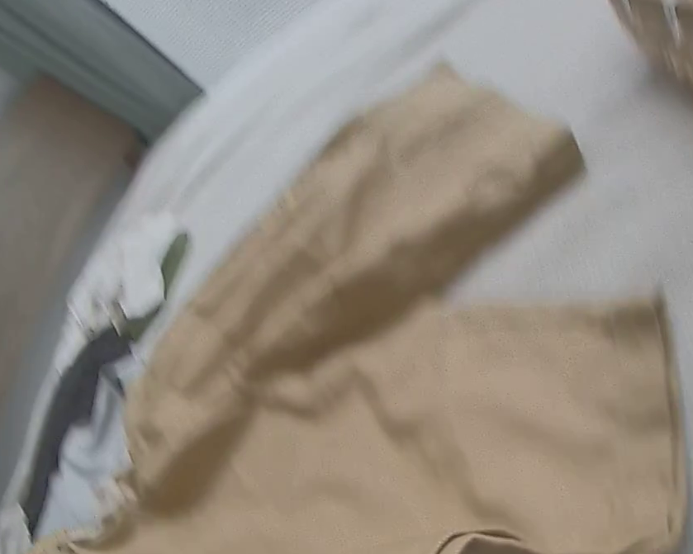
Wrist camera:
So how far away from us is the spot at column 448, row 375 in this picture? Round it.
20 centimetres.
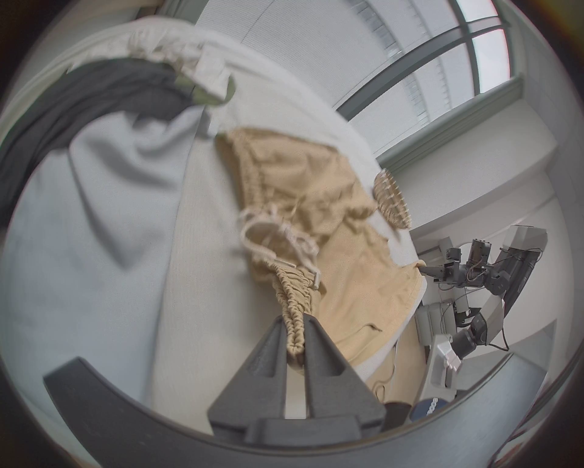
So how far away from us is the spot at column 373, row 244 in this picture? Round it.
37 centimetres.
